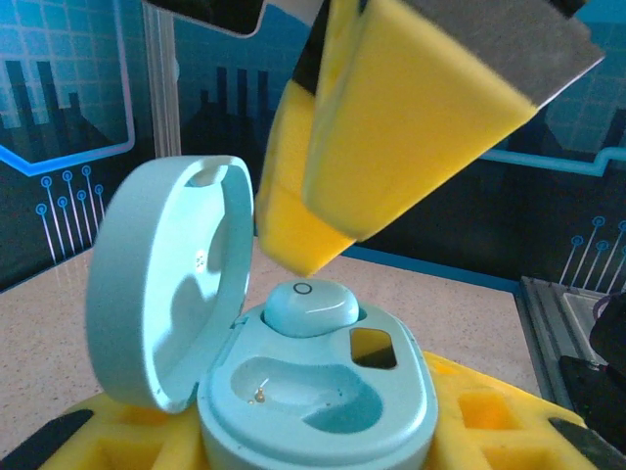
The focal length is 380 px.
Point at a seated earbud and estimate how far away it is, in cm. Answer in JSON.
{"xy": [305, 307], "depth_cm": 7.9}
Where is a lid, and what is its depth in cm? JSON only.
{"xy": [170, 268], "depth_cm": 7.1}
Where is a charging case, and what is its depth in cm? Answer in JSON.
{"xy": [284, 401], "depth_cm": 6.4}
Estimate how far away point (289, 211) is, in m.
0.10
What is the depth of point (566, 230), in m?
0.63
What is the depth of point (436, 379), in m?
0.07
